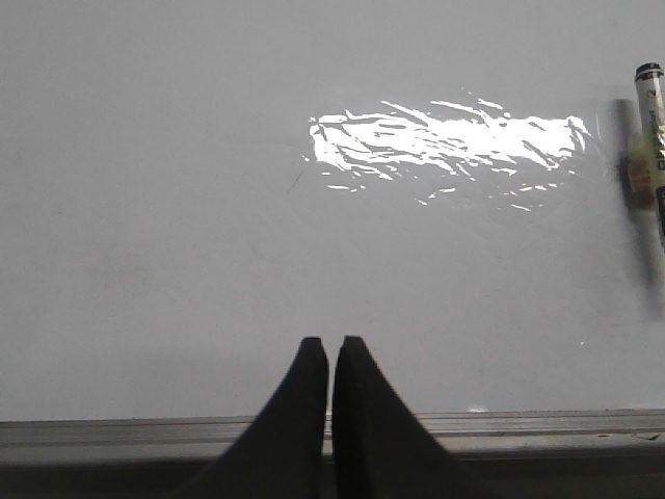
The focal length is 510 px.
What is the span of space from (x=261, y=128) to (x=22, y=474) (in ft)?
0.648

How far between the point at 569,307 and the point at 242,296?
6.67 inches

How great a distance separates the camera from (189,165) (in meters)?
0.275

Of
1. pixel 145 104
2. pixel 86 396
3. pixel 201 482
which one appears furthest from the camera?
pixel 145 104

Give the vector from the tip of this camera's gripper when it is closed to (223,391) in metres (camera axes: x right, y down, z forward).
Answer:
(-0.051, 0.043, 0.124)

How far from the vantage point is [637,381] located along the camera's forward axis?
26.1 centimetres

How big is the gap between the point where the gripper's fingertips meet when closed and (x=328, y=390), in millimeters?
94

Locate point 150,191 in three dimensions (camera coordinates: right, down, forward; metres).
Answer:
(-0.096, -0.019, 0.269)

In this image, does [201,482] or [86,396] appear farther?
[86,396]

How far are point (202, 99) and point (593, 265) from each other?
233 mm

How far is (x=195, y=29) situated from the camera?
30.2 cm

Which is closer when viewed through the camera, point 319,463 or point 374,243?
point 319,463

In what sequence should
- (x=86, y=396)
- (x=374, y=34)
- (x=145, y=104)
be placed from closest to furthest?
(x=86, y=396) → (x=145, y=104) → (x=374, y=34)

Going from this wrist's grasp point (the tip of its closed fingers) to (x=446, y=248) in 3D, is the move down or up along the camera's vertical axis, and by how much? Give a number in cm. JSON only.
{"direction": "up", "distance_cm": 2.2}

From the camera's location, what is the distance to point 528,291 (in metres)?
0.270

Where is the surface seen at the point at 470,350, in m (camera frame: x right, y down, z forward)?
(0.068, 0.061, 0.257)

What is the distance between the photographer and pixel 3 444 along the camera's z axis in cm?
22.4

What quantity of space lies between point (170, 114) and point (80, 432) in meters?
0.164

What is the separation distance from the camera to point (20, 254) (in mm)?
251

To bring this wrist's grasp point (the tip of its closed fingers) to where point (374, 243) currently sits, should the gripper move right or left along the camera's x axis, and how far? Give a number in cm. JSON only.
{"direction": "right", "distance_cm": 2.2}

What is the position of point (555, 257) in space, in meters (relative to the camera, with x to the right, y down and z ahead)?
(0.120, 0.015, 0.278)

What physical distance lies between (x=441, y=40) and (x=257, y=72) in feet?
0.375

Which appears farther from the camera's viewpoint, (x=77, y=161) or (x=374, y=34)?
(x=374, y=34)

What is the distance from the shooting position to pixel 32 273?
0.817ft

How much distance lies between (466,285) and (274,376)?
0.108 meters

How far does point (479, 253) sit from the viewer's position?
0.275 meters

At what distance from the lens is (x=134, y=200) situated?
266mm
